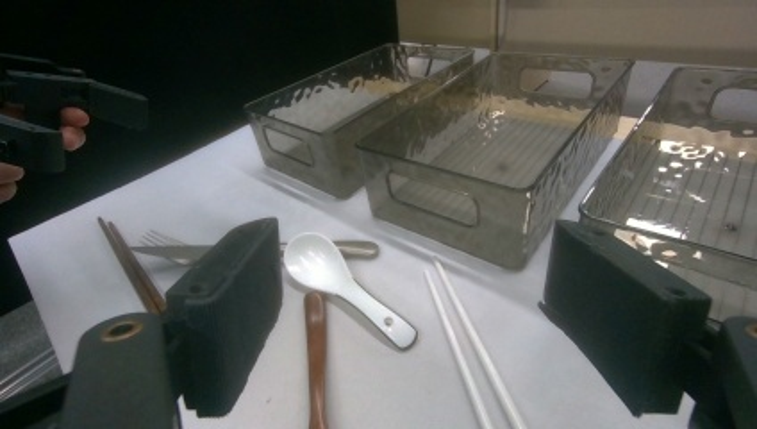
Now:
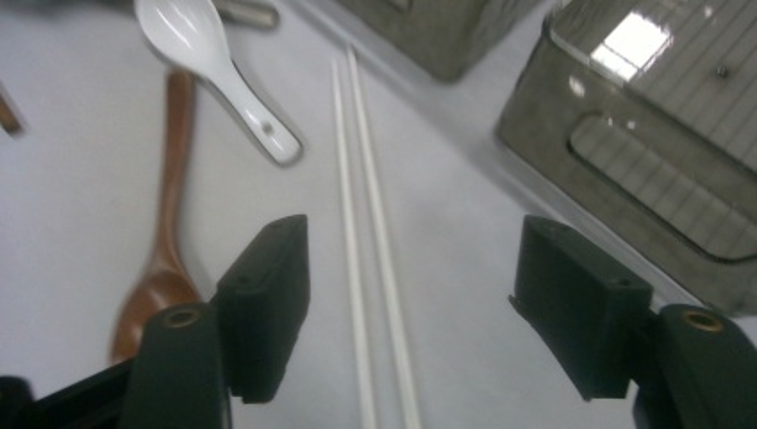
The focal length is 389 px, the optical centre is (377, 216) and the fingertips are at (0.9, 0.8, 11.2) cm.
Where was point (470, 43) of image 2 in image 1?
[526, 240]
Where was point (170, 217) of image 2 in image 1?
[319, 400]
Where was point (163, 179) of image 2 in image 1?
[309, 372]
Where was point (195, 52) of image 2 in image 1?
[326, 279]
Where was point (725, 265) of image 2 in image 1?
out of view
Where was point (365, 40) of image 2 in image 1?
[444, 253]
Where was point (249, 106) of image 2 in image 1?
[371, 308]
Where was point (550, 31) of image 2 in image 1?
[586, 211]
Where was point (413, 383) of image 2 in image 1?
out of view
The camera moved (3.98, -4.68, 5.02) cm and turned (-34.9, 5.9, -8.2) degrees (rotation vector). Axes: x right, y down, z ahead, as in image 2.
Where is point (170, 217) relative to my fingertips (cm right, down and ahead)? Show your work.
Match in image 1: (319, 400)
Lens distortion: small
Corrected for the turn = (319, 400) rotated by (34.9, -5.9, 8.2) degrees = (275, 140)
Disparity in x = 275 - 170 = 105 px
Pixels from centre = 275 - 377 = -102 px
Depth = (focal length × move right - pixels from centre × move ahead) / disparity = (389 × 3.98 - (-102) × 5.02) / 105 = (1548.22 - (-512.04)) / 105 = 2060.26 / 105 = 19.6 cm
Right of the camera = (x - centre x) × depth / focal length = (170 - 377) × 19.6 / 389 = -10.4 cm
Down from the camera = (y - centre y) × depth / focal length = (217 - 216) × 19.6 / 389 = 0.1 cm
Offset = (right, down, depth) - fingertips = (-10.4, 0.1, 19.6) - (0.9, 0.8, 11.2) = (-11.3, -0.7, 8.4) cm
If I closed now, would that point be between the fingertips? no
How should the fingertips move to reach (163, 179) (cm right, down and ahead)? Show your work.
Match in image 1: (309, 372)
Lens distortion: small
Corrected for the turn = (309, 372) rotated by (34.9, -5.9, 8.2) degrees = (265, 113)
Disparity in x = 265 - 163 = 102 px
Pixels from centre = 265 - 377 = -112 px
Depth = (focal length × move right - pixels from centre × move ahead) / disparity = (389 × 3.98 - (-112) × 5.02) / 102 = (1548.22 - (-562.24)) / 102 = 2110.46 / 102 = 20.7 cm
Right of the camera = (x - centre x) × depth / focal length = (163 - 377) × 20.7 / 389 = -11.4 cm
Down from the camera = (y - centre y) × depth / focal length = (179 - 216) × 20.7 / 389 = -2.0 cm
Offset = (right, down, depth) - fingertips = (-11.4, -2.0, 20.7) - (0.9, 0.8, 11.2) = (-12.3, -2.8, 9.5) cm
If I closed now, would that point be between the fingertips? no
